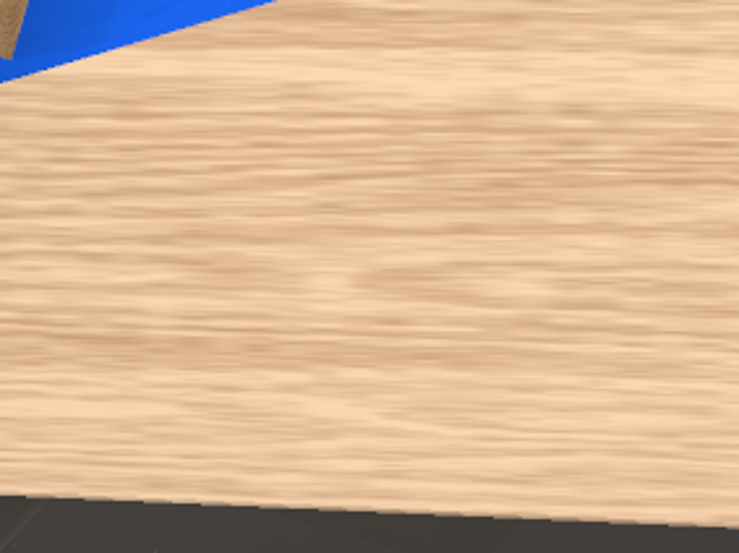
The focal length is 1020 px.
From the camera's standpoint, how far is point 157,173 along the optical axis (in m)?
0.33

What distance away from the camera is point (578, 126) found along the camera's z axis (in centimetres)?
33.5

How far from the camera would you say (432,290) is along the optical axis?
34.0 centimetres

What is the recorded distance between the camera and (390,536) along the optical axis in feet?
3.73

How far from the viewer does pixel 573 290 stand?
341mm

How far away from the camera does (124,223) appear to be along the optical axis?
0.34 m

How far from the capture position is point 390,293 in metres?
0.34

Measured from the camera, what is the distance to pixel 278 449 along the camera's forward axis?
0.34 m

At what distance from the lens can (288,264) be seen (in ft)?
1.11
